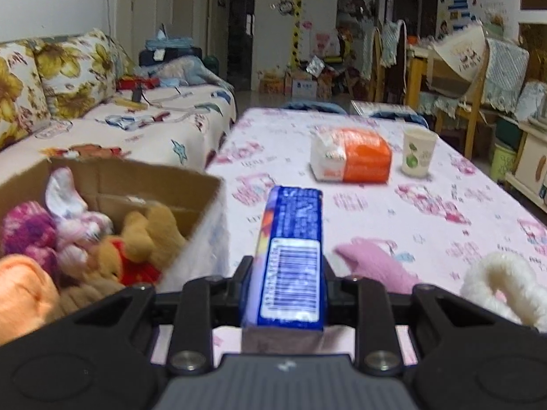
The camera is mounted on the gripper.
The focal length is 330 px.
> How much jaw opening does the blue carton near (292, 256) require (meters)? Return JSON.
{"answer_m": 0.023}
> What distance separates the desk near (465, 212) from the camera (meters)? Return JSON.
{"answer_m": 0.462}
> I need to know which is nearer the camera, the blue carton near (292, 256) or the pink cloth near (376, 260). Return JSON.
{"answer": "blue carton"}
